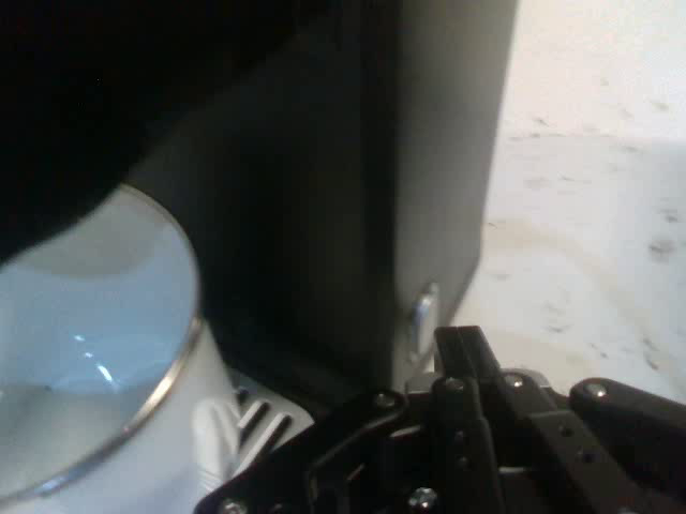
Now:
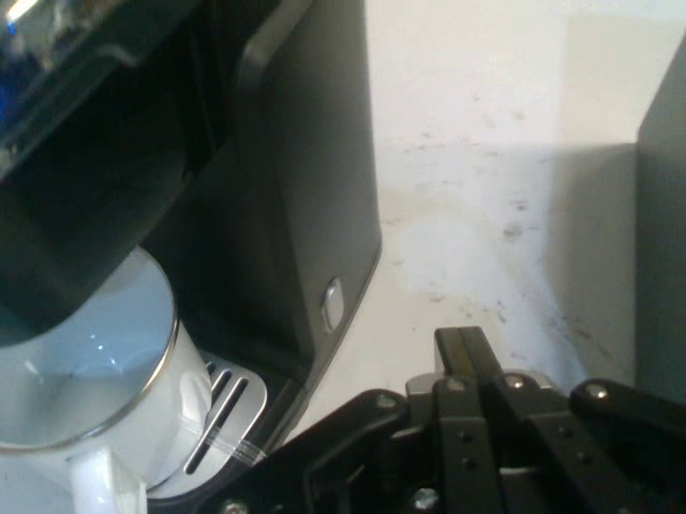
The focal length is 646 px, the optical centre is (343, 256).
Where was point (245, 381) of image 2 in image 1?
[289, 419]
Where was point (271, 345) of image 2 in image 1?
[330, 371]
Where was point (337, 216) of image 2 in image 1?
[449, 187]
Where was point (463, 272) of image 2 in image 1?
[593, 297]
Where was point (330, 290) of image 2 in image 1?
[426, 300]
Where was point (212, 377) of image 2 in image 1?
[242, 408]
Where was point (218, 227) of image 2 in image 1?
[277, 174]
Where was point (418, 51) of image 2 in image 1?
[528, 26]
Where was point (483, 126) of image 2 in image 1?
[615, 116]
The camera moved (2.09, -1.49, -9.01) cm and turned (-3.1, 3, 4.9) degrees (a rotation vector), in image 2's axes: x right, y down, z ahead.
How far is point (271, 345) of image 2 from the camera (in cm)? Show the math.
Match in image 1: (330, 371)
Lens distortion: small
With the camera's turn undone = (330, 371) rotated by (3.1, -3, -4.9) degrees = (305, 338)
Disparity in x = 305 - 271 = 34 px
Pixels from centre = 305 - 343 = -38 px
Depth = (focal length · move right - pixels from centre · move ahead) / disparity = (646 · 2.09 - (-38) · (-9.01)) / 34 = (1350.14 - 342.38) / 34 = 1007.76 / 34 = 29.6 cm
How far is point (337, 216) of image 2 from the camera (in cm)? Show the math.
Match in image 1: (449, 187)
Lens distortion: small
With the camera's turn undone = (449, 187) rotated by (3.1, -3, -4.9) degrees = (407, 145)
Disparity in y = 145 - 216 = -71 px
Pixels from centre = 145 - 256 = -111 px
Depth = (focal length · move down - pixels from centre · move ahead) / disparity = (646 · (-1.49) - (-111) · (-9.01)) / (-71) = (-962.54 - 1000.11) / (-71) = -1962.65 / (-71) = 27.6 cm
